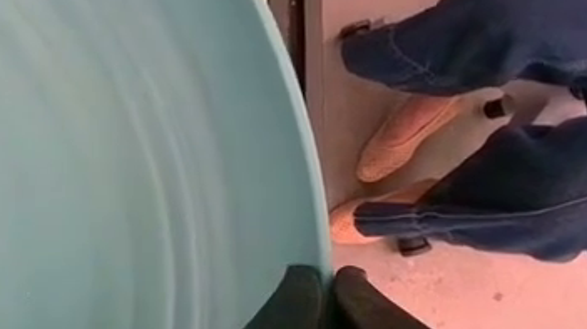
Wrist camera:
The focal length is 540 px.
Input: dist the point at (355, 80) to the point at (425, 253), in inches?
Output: 14.2 inches.
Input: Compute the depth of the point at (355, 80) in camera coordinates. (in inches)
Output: 40.2 inches.
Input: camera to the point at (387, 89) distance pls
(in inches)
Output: 41.1 inches.
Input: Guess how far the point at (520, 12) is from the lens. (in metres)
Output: 0.564 metres.
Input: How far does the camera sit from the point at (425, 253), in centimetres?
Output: 106.7 centimetres.
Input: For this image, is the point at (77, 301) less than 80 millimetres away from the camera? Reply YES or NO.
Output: NO.
